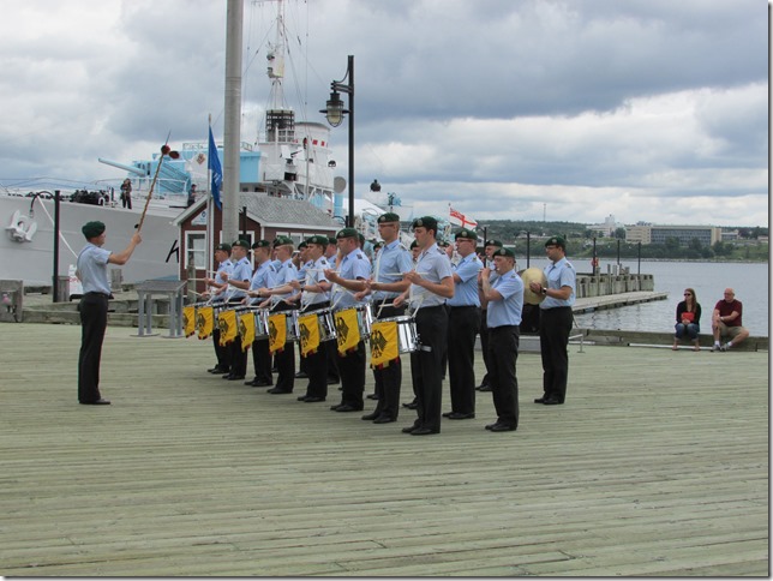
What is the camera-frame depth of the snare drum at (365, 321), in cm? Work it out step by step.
Edge pixels: (362, 304), (367, 339)
True size across the line of sight ≈ 34.2 cm
Size in the image = √((367 - 362)² + (339 - 304)²) = 35 px
Focal length ≈ 990 px
Distance from the camera = focal length · true size / size in the image = 990 · 34.2 / 35 = 967.4 cm
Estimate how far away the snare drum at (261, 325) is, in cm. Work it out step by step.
Edge pixels: (260, 308), (263, 339)
True size across the line of sight ≈ 37.4 cm
Size in the image = √((263 - 260)² + (339 - 308)²) = 31 px
Distance from the camera = focal length · true size / size in the image = 990 · 37.4 / 31 = 1194.4 cm
